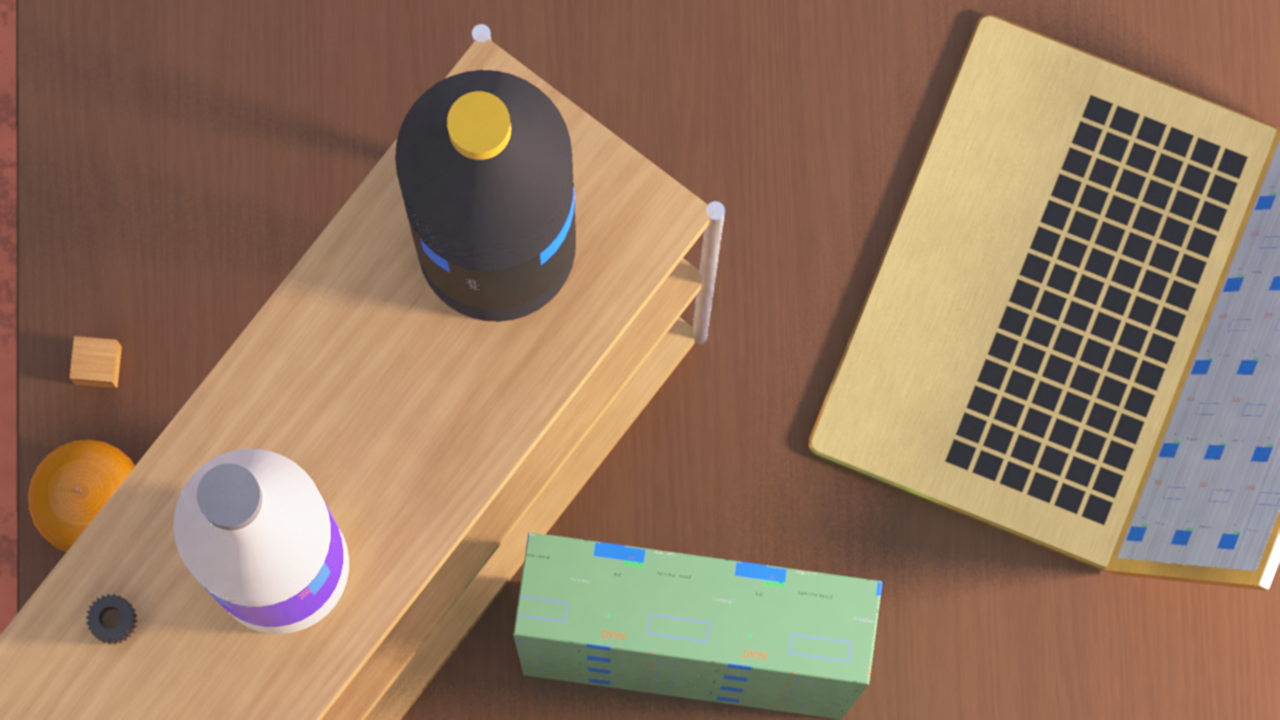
distance to the point at [1249, 564] minus distance to the bottle at [261, 540]:
0.49 metres
distance camera to the gear at [121, 628]:
2.23 metres
measured depth of the point at [1187, 223]:
2.71 metres
